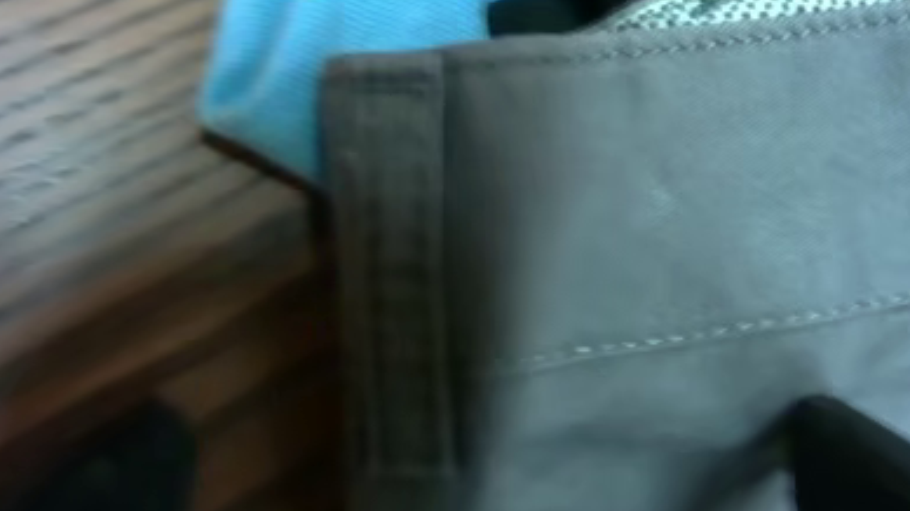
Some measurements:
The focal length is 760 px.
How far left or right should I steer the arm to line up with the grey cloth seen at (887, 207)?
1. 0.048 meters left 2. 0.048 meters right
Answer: 2
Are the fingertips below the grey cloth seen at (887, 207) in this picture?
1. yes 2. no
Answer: 1
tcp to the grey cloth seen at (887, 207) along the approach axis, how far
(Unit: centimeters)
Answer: 0.8 centimeters
